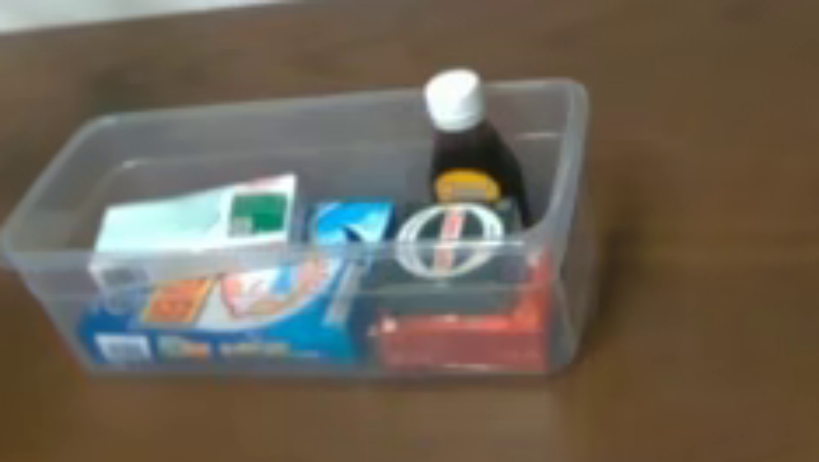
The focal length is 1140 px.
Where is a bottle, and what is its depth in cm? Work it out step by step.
Pixel: (474, 159)
Edges: (454, 70), (480, 201)
Size in the image = sqrt((480 - 454)^2 + (201 - 70)^2) = 134 px
Physical size ≈ 7.2 cm
Depth = focal length * physical size / size in the image = 1140 * 7.2 / 134 = 61.3 cm
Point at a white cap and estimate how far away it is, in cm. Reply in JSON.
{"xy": [449, 92], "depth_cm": 59.8}
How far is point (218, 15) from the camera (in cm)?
101.3
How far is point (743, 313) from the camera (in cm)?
56.3
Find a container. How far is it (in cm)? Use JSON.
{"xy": [397, 309], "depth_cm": 56.5}
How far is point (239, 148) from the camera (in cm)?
68.7
